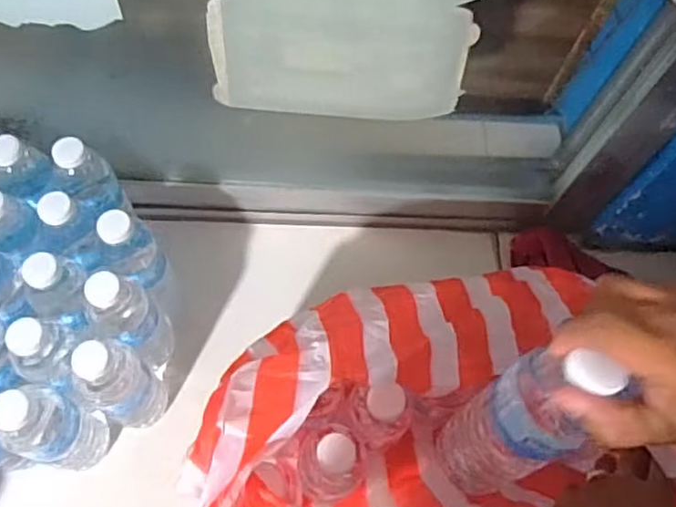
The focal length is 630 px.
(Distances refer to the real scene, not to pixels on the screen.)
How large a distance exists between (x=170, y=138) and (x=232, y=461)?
0.394 meters

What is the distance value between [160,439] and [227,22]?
0.455 meters

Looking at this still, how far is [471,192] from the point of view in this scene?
796 millimetres

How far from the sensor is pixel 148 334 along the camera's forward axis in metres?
0.627

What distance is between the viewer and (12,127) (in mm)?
635

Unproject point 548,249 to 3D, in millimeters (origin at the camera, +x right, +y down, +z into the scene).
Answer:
(252, -7, 758)

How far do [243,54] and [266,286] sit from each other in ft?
1.063

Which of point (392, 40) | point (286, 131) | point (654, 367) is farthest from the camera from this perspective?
point (286, 131)

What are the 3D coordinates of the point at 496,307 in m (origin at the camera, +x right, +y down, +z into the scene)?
(0.132, 0.044, 0.531)

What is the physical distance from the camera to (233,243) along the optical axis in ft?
2.605

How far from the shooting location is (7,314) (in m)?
0.579

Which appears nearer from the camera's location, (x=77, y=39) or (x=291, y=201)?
(x=77, y=39)

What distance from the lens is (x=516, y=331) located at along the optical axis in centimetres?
52.3

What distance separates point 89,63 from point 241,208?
26.3 cm

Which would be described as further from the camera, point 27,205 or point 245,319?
point 245,319

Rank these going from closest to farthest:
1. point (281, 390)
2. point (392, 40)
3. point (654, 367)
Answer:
point (654, 367) → point (281, 390) → point (392, 40)

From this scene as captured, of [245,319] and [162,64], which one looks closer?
[162,64]

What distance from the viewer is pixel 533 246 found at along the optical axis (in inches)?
30.30

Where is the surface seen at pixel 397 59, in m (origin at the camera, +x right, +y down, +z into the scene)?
(0.053, -0.175, 0.552)

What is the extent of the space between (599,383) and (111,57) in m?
0.513

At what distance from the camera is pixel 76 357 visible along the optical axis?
0.529 meters

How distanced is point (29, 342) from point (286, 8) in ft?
1.163

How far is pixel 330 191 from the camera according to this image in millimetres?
773
